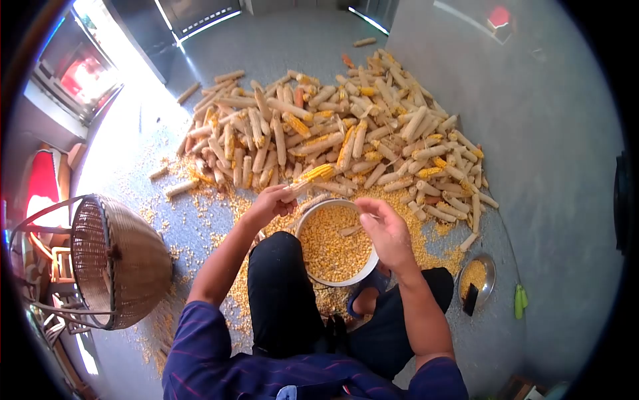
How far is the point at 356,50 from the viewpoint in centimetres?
104.8

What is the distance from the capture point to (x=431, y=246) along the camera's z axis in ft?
2.708

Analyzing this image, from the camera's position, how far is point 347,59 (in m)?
0.995

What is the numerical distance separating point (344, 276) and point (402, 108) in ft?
2.412

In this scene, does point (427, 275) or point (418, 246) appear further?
point (418, 246)

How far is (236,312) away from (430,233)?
930mm

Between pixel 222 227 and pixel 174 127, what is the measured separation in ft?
2.287

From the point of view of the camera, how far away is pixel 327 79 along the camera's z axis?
38.56 inches

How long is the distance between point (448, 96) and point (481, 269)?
3.126 feet

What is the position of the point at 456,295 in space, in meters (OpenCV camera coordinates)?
(0.702, 0.473, 0.782)

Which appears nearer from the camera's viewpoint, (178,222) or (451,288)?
(451,288)

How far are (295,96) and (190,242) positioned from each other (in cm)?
79.0

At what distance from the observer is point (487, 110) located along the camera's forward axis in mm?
700

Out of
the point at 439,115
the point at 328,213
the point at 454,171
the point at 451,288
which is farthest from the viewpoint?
the point at 439,115

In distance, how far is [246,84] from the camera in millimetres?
943

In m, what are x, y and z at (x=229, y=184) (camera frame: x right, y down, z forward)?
(-0.385, -0.076, 0.840)

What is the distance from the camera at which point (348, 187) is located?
0.824m

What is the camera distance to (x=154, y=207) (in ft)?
2.677

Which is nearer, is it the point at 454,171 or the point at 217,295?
the point at 217,295

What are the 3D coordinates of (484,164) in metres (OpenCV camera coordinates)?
(0.952, -0.211, 0.865)

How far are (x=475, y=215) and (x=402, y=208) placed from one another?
1.392ft

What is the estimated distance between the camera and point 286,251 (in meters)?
0.387

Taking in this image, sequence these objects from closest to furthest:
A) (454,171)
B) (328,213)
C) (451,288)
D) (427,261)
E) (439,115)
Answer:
(451,288) < (328,213) < (454,171) < (427,261) < (439,115)
